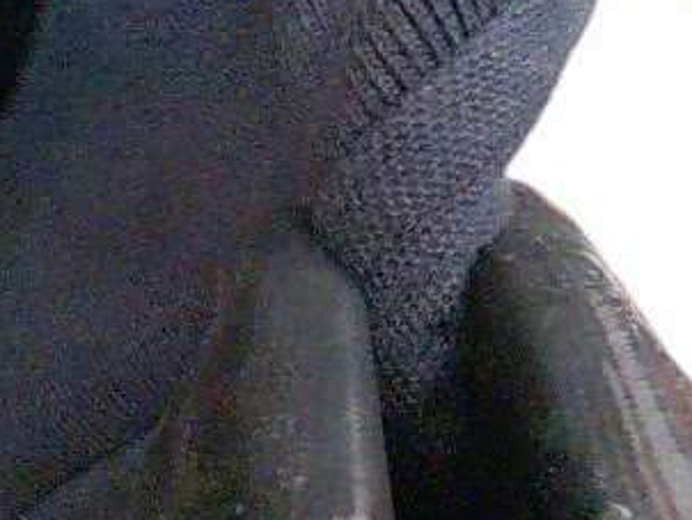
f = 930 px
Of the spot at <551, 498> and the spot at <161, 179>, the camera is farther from the spot at <161, 179>.
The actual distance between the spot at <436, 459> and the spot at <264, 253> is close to 0.02 m.
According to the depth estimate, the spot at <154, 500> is 0.06 m from the camera.
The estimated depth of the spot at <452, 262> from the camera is 0.07 m.
